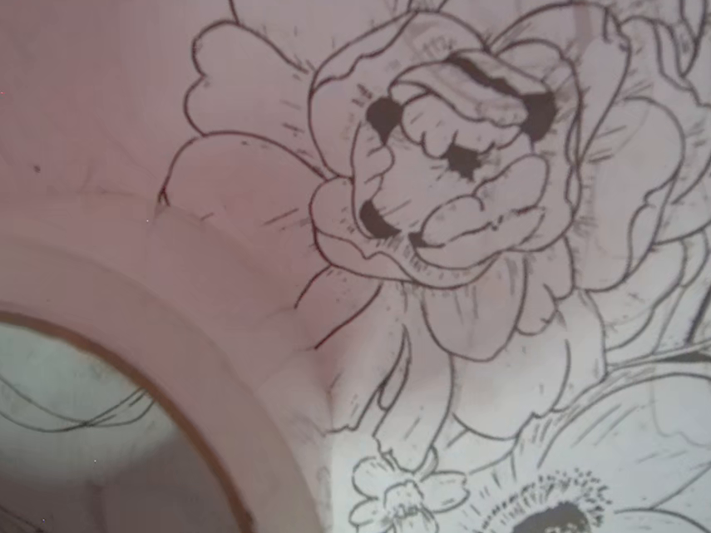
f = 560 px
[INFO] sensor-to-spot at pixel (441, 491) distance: 125 mm
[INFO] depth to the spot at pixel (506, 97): 109 mm
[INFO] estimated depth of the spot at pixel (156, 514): 124 mm
